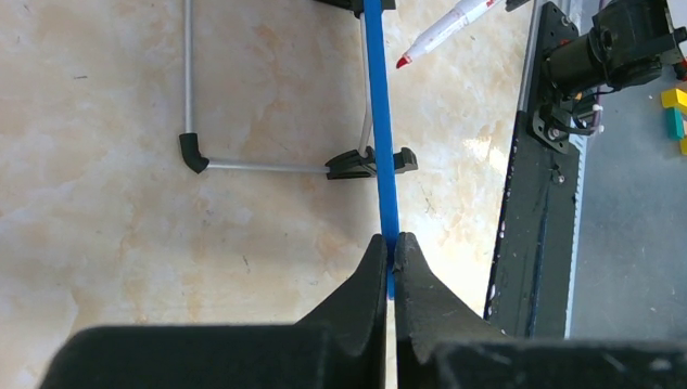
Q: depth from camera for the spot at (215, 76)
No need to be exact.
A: Maybe 326 mm.
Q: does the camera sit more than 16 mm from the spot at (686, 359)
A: Yes.
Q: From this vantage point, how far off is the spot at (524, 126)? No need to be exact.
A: 505 mm from the camera.
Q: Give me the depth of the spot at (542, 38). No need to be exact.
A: About 545 mm from the camera.
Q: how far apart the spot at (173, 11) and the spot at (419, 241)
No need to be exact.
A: I get 253 mm.
